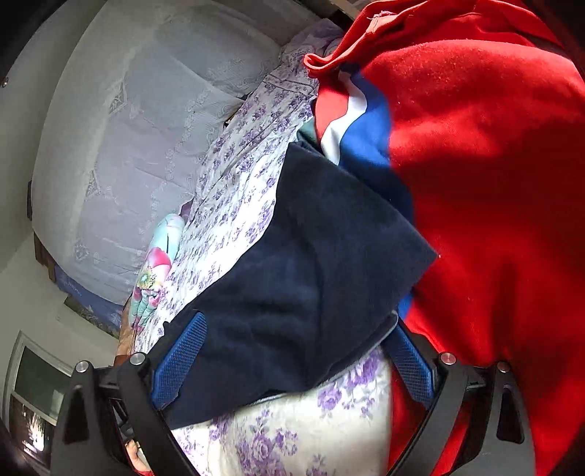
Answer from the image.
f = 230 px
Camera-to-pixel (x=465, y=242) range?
2.8 inches
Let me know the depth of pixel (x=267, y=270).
7.7 inches
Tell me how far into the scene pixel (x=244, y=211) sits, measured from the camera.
15.7 inches
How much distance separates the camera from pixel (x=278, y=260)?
7.6 inches
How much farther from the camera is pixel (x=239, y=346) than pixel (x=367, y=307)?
3.3 inches
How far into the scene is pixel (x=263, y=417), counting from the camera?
5.1 inches
